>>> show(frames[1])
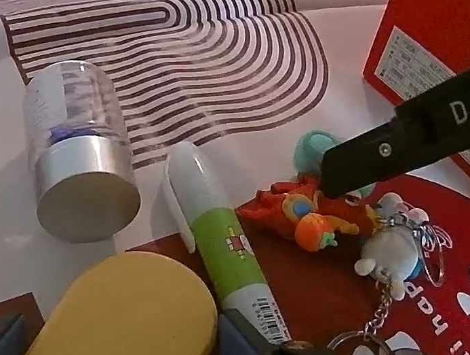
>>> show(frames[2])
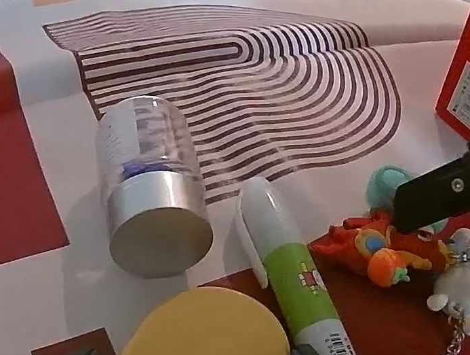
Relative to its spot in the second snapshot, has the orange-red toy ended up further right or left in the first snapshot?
left
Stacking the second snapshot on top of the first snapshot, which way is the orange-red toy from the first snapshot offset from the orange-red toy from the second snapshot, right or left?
left
